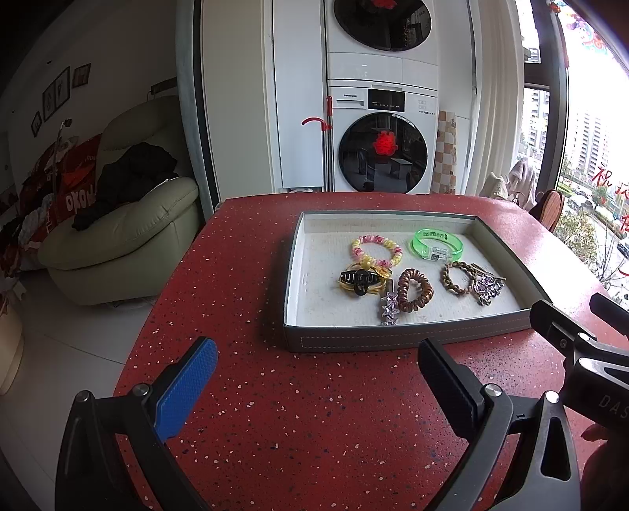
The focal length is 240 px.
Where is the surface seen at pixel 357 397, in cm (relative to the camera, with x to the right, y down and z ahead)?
(3.0, 9.7, 16.3)

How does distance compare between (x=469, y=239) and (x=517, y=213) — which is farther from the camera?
(x=517, y=213)

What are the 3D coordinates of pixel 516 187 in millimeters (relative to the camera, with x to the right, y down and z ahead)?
(790, -323, 679)

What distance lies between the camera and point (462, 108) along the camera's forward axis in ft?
3.439

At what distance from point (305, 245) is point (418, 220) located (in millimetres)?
173

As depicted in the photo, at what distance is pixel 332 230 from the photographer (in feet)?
1.154

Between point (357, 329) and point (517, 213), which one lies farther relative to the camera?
point (517, 213)

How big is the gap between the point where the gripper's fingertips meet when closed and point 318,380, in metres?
0.071

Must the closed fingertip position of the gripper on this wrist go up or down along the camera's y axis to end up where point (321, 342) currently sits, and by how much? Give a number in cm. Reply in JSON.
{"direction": "down", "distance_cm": 2.3}

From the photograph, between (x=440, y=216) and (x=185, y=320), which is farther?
(x=440, y=216)

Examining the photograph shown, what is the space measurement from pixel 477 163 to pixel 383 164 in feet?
1.750

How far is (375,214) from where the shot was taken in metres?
0.338

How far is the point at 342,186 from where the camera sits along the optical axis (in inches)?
49.36

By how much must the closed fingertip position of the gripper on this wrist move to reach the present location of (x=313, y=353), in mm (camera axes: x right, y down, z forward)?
(-3, 37, 67)

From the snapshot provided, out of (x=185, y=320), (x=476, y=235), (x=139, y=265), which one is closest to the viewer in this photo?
(x=185, y=320)

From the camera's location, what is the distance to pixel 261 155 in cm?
89.1

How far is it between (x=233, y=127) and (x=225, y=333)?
0.898 m

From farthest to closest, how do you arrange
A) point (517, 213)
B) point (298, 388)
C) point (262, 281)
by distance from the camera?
point (517, 213) → point (262, 281) → point (298, 388)

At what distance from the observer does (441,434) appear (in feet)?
0.423

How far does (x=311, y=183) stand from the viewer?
1.284 m

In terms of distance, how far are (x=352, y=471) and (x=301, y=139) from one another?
50.76 inches

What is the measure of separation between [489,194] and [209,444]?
109.3cm

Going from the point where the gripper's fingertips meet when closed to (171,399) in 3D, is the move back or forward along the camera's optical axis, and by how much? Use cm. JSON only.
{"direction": "back", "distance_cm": 7.0}

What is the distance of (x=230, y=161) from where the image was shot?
2.951 feet

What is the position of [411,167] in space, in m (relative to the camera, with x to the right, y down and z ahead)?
(0.513, -0.553, 1.170)

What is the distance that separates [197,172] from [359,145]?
0.798 m

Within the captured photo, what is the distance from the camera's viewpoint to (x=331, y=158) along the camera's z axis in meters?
0.994
